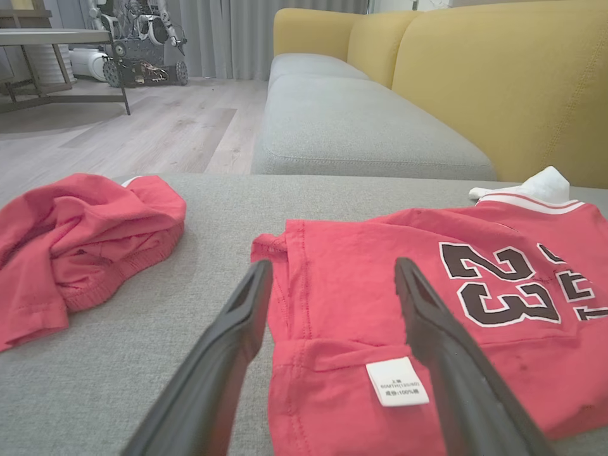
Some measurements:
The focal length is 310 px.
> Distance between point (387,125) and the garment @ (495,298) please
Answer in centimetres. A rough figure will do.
About 61 centimetres.
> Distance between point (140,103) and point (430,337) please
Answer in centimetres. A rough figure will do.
About 275 centimetres.
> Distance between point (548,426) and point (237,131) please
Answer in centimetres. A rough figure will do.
About 195 centimetres.
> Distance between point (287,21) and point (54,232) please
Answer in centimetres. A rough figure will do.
About 290 centimetres.
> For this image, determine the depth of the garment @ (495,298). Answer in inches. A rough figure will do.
The camera is 9 inches from the garment @ (495,298).
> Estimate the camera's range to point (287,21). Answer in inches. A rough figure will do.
The camera is 102 inches from point (287,21).
